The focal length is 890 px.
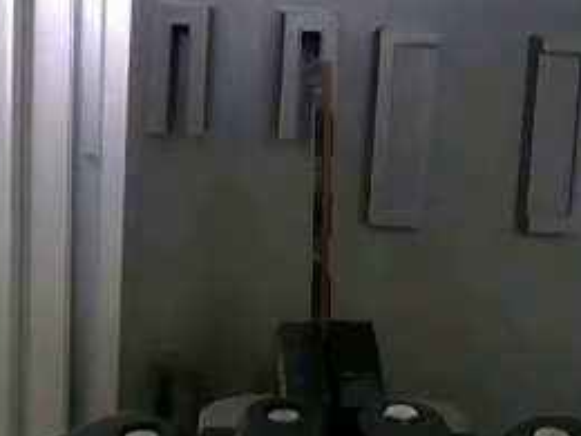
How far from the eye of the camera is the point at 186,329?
0.28m

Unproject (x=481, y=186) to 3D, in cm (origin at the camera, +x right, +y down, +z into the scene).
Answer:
(5.8, -1.0, 27.1)

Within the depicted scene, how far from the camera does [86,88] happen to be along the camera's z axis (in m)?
0.27

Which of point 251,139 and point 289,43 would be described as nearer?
point 289,43

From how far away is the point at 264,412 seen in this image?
0.13 m

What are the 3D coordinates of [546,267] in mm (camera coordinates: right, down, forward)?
(78, 14, 278)

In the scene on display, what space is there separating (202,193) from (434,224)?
0.07 meters

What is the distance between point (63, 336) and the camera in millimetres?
281

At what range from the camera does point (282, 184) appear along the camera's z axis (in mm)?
267

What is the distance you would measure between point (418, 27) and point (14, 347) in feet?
0.53

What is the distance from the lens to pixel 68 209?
0.27 meters

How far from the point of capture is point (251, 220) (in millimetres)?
269

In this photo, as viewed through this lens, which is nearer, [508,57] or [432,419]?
[432,419]

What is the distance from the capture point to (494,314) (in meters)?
0.28

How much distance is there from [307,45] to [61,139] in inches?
3.24

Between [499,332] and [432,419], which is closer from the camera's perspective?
[432,419]

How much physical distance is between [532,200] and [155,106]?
0.376 feet

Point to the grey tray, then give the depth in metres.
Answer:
(474,307), 0.280 metres
